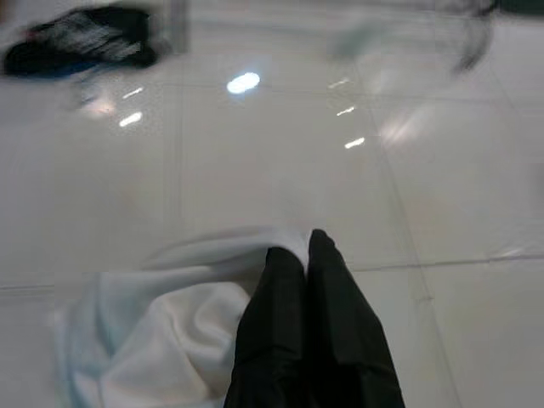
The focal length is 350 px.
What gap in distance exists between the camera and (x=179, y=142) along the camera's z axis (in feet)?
2.962

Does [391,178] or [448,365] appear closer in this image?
[448,365]

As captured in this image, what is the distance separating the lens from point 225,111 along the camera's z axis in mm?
961

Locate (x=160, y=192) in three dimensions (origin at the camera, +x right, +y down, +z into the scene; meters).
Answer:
(-0.276, -0.024, 0.840)

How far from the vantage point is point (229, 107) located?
3.178ft

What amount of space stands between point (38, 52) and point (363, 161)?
938 mm

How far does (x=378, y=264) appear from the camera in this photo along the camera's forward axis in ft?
2.735

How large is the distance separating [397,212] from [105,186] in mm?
735

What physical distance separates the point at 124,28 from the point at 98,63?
13.6 cm

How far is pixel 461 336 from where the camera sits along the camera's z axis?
795 millimetres

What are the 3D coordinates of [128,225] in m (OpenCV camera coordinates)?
(-0.334, 0.053, 0.794)

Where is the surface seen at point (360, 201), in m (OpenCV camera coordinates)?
(0.227, -0.002, 0.899)

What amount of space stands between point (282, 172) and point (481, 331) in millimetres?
610

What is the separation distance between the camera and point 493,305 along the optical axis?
0.834m

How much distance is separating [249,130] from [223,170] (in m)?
0.147

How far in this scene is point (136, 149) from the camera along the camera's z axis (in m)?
0.882

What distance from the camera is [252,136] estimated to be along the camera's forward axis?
3.072 ft

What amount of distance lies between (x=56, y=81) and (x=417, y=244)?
3.444 feet

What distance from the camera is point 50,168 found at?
0.831m
